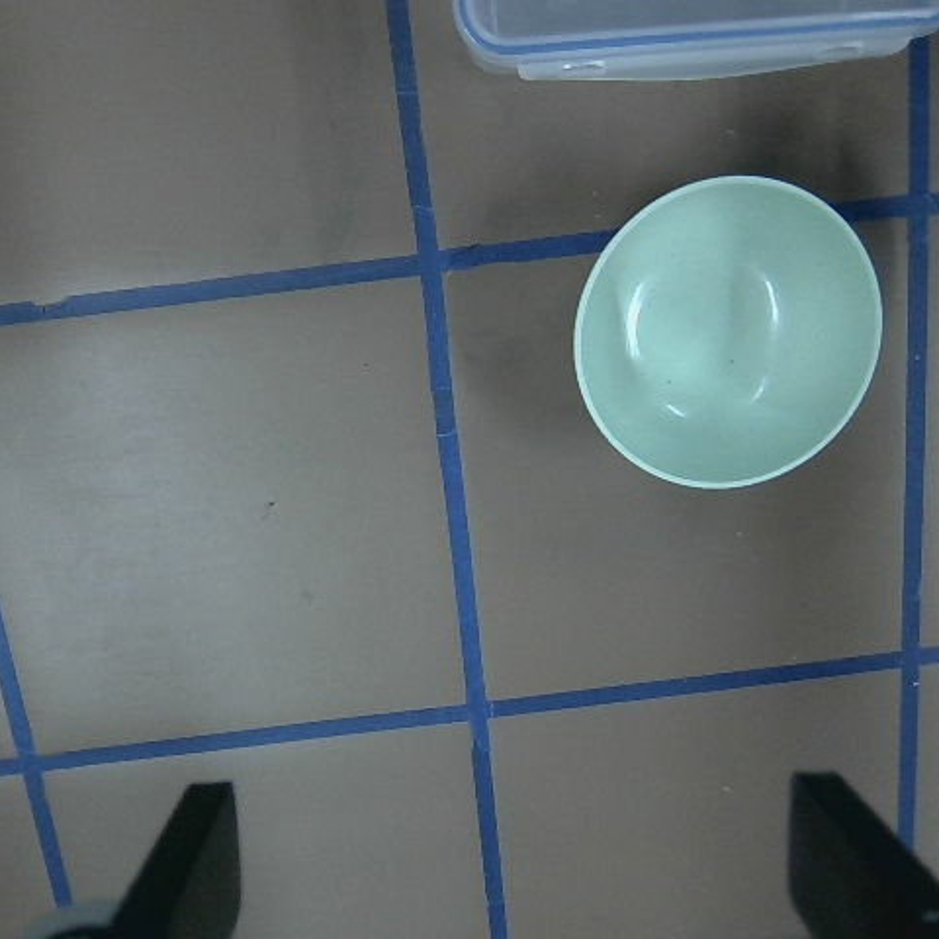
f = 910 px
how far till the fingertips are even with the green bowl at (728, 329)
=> 297 mm
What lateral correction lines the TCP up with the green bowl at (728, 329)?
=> 128 mm right
